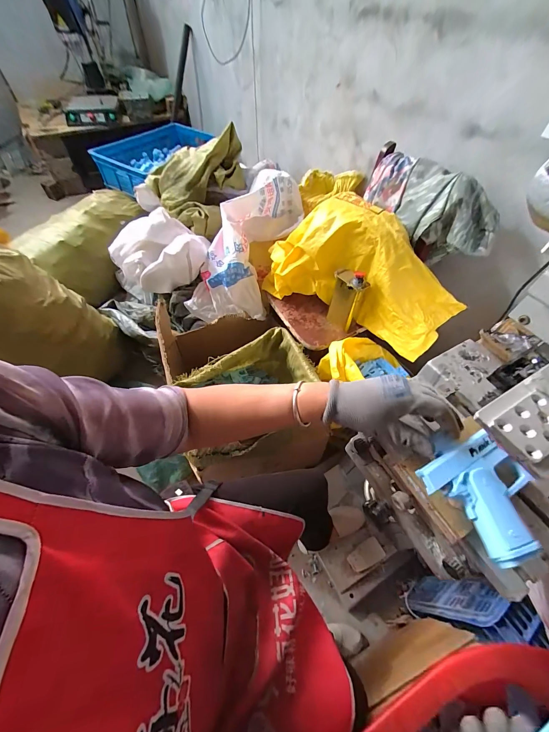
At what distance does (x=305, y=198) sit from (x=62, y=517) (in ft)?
4.595

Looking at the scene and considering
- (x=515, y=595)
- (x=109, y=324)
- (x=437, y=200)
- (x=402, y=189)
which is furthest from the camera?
(x=109, y=324)

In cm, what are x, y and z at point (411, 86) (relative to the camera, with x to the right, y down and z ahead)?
(48.3, -98.8, 99.1)

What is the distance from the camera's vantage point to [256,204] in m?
1.185

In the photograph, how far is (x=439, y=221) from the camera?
2.734 ft

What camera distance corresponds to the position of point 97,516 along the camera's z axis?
0.221 metres

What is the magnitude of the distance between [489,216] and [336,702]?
113.7cm

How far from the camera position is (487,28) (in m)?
0.788

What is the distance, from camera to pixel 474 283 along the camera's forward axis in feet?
3.370

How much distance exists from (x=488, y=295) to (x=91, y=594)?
128.1 centimetres

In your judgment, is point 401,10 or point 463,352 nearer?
point 463,352

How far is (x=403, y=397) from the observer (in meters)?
0.301

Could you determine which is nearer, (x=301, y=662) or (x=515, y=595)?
(x=515, y=595)

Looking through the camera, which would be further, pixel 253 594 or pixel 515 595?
pixel 253 594

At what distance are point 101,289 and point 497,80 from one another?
1752 millimetres

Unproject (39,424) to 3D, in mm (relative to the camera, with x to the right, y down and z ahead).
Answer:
(-177, 44, 211)

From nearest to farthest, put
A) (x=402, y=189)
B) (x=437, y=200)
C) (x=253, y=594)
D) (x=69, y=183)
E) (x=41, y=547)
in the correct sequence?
(x=41, y=547) < (x=253, y=594) < (x=437, y=200) < (x=402, y=189) < (x=69, y=183)

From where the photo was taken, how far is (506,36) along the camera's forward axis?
2.580 feet

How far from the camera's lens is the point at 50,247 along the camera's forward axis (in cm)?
129.0

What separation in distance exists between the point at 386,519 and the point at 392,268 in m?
0.728

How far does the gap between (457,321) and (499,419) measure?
1042mm

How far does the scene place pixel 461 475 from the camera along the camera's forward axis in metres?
0.293

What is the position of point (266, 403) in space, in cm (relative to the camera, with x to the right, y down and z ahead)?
(-1.0, 4.8, 35.9)
